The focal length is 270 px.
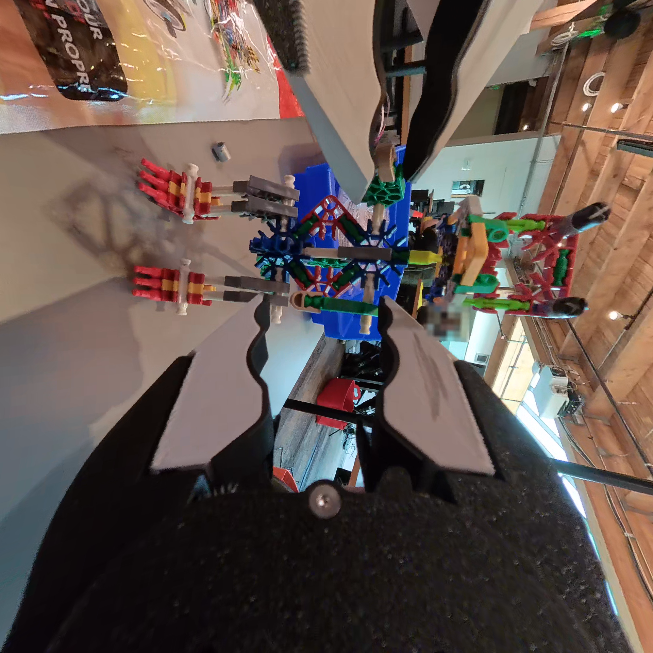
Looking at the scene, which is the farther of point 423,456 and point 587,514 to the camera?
point 587,514

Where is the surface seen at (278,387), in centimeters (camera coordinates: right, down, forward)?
(-5.7, 7.3, 32.4)

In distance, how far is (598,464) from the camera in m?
3.502

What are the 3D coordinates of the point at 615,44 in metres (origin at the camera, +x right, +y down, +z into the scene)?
(4.266, -4.156, 4.041)

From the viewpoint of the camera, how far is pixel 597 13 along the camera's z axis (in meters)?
3.508

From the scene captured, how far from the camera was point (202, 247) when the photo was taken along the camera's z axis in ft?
0.631

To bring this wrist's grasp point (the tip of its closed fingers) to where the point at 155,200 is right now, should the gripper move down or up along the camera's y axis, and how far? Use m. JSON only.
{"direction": "up", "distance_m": 0.057}

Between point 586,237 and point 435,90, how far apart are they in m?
6.617

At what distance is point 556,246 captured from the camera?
124mm

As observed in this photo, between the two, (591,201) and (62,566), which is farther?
(591,201)

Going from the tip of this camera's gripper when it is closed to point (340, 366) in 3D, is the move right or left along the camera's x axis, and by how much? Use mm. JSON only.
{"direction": "right", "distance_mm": 167}

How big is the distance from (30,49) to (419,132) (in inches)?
5.55

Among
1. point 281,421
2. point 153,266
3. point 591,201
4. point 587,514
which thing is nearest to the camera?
point 153,266

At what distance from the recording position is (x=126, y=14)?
0.409 ft

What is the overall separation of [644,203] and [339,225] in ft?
17.220

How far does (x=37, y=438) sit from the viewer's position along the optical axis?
0.119 metres

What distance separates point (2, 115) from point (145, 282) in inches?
2.93

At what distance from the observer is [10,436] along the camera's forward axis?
110 millimetres

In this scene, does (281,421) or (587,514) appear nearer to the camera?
(281,421)

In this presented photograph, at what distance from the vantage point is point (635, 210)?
11.250 ft

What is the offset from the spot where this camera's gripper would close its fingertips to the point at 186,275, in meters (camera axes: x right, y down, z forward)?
(-0.079, -0.014, 0.002)

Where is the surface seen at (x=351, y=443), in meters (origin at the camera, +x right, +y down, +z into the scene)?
(0.370, 1.732, 4.050)

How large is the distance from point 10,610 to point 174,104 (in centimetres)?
25.5

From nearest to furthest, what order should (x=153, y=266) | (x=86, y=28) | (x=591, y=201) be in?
(x=86, y=28), (x=153, y=266), (x=591, y=201)

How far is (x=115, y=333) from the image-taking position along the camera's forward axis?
14.4cm

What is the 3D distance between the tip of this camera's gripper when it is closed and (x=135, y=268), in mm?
103

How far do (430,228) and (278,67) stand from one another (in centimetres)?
393.3
